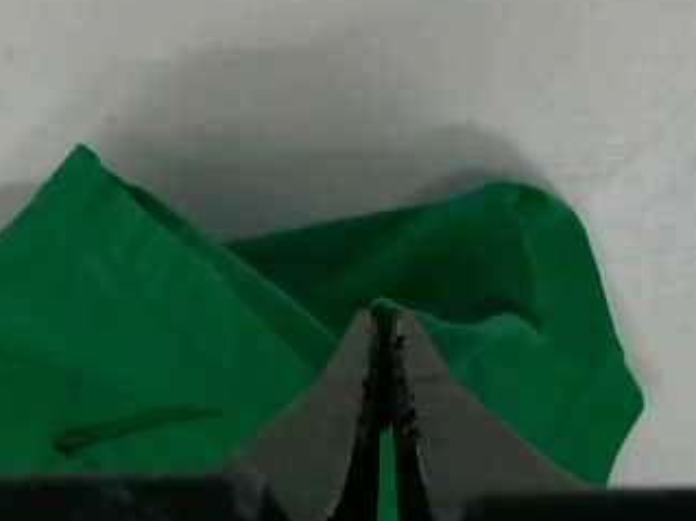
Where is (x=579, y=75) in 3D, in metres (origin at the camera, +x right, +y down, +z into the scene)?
(0.079, -0.064, 0.287)

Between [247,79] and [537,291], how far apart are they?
12.1 centimetres

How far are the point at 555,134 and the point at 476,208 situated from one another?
41 millimetres

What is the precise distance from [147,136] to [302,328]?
3.63 inches

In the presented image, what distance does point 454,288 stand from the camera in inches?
11.03

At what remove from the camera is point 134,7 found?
0.931 feet

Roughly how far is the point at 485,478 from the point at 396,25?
22.5cm

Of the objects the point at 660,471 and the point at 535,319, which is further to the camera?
the point at 660,471

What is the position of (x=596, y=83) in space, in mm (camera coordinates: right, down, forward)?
(86, -61, 288)

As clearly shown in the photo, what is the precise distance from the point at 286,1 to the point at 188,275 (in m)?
0.097

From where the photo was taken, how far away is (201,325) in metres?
0.266

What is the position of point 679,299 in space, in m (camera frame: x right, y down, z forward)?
(0.125, 0.015, 0.317)

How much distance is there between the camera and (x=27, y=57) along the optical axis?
291mm

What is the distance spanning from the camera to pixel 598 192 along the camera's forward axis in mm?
302

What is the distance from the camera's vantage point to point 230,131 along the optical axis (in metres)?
0.298

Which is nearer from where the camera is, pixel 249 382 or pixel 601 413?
pixel 249 382

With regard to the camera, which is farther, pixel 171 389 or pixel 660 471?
pixel 660 471

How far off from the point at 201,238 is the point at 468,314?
8.8 centimetres

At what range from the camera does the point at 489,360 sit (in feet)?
0.928

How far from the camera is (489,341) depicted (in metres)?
0.273

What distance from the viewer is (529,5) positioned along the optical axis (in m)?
0.279
